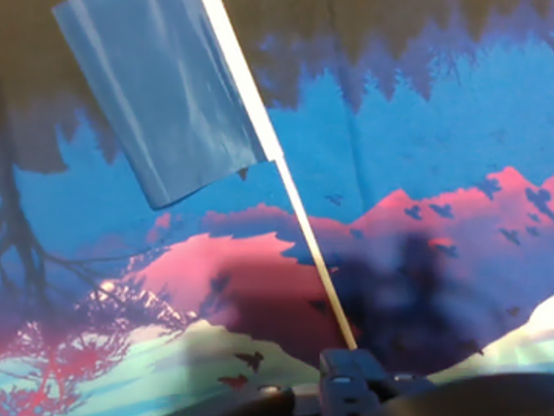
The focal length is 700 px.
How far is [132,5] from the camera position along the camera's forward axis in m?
0.453

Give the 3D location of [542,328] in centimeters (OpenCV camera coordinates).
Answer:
(18.4, 8.3, 50.3)

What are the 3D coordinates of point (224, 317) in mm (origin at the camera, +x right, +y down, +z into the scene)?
(-36, 75, 481)

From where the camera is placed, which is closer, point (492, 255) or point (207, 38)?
point (207, 38)

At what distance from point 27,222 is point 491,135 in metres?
0.318

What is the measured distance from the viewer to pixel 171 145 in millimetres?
465

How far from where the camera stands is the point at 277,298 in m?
0.483

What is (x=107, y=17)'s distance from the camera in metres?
0.452

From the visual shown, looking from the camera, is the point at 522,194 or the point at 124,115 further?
the point at 522,194

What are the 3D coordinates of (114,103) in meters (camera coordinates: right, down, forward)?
(-0.108, -0.069, 0.458)

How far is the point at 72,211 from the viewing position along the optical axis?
46.3cm

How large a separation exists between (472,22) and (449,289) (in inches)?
7.11

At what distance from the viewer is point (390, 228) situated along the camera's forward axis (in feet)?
1.594

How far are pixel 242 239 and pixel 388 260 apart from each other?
3.99 inches

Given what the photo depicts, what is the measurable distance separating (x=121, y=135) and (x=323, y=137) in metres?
0.135

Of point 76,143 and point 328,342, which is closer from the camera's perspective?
point 76,143

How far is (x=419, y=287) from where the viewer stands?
49.2 cm

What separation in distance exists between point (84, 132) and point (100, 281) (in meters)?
0.101

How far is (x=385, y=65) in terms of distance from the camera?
474 mm

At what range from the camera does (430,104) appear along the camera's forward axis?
18.90 inches

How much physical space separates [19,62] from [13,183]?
8.0 centimetres
